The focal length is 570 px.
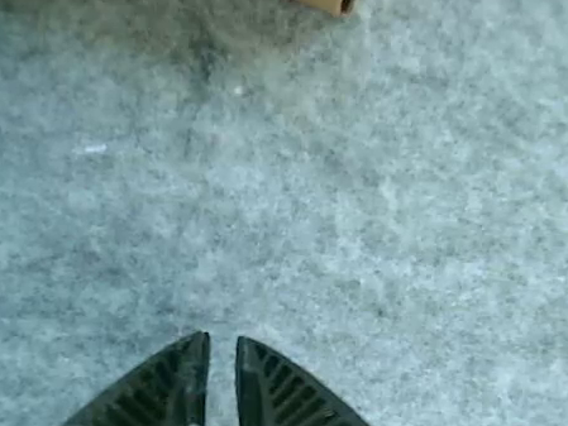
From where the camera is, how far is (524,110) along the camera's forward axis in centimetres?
15.1

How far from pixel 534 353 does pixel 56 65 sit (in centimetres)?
13.5

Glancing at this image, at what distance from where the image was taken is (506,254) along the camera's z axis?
0.144 m

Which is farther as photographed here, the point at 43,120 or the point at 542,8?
the point at 542,8

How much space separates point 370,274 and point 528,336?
0.042 metres

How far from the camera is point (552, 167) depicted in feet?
0.490

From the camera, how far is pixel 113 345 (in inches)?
5.06

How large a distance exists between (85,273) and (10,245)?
0.059ft

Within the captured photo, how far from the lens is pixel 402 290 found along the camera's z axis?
14.0 cm

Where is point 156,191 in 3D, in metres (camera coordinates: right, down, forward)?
(-0.030, -0.005, 0.135)

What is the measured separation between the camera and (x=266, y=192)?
13.9cm

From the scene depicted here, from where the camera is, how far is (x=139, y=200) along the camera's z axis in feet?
0.441

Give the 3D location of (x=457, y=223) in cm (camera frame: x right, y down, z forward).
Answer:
(4.3, 0.3, 14.4)

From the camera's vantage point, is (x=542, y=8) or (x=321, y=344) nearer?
(x=321, y=344)

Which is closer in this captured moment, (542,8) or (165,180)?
(165,180)

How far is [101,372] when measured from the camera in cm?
12.7

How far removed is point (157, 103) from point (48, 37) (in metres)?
0.030

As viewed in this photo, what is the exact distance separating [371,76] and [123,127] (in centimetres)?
6.3

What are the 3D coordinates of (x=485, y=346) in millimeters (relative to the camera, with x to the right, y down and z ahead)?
(49, 33, 140)

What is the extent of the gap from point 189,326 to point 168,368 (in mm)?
24

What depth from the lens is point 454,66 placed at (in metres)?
0.150
